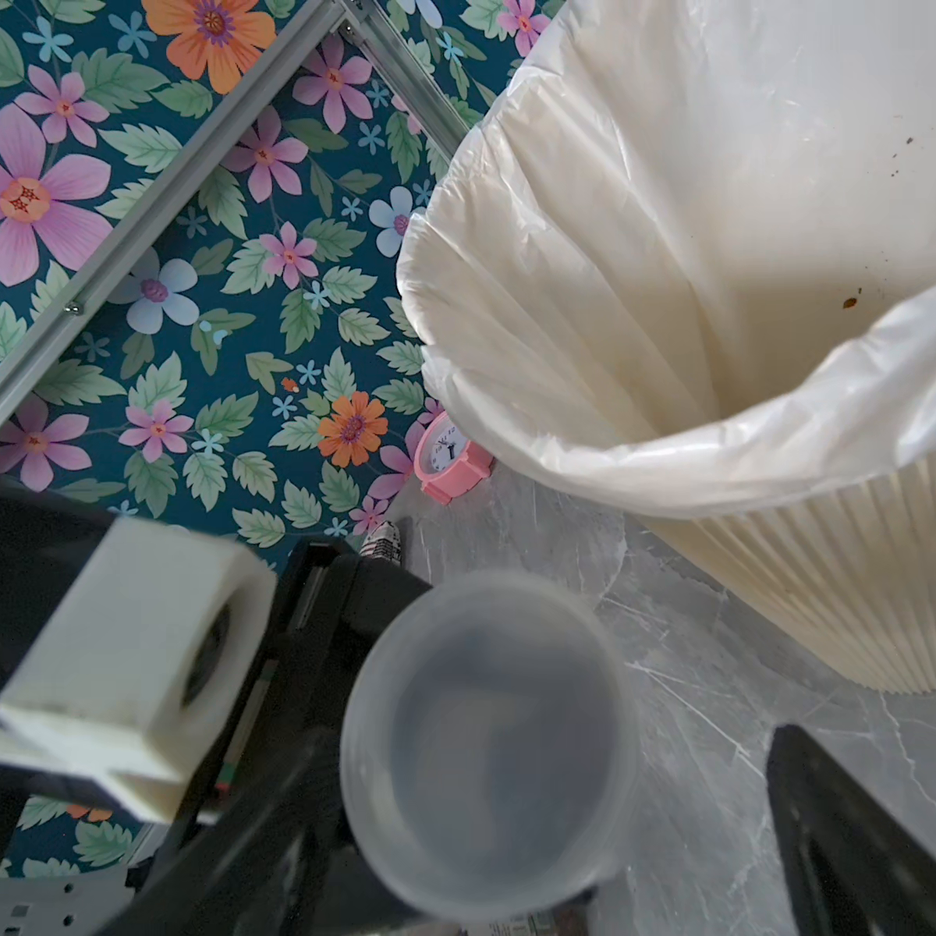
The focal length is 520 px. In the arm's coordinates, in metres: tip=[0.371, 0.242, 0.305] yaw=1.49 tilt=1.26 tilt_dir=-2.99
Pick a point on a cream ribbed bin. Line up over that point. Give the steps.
Cream ribbed bin: pixel (908, 570)
Spot straight below the gripper: (862, 887)
Gap right in the image ≈ 0.069 m
Gap up in the image ≈ 0.055 m
Image right, in the arm's axes = (cos(yaw), sin(yaw)) = (cos(1.49), sin(1.49)) = (0.081, 0.997)
Image up, in the arm's axes = (-sin(yaw), cos(yaw)) = (-0.997, 0.081)
Move = gap right · image right + gap up · image up = 0.069 · (0.081, 0.997) + 0.055 · (-0.997, 0.081) = (-0.049, 0.073) m
Goal = tip + move = (0.371, 0.242) + (-0.049, 0.073) = (0.322, 0.315) m
Length of the move = √((-0.049)² + 0.073²) = 0.088 m
Lined up already (within 0.02 m)? 0.088 ≥ 0.02, so no
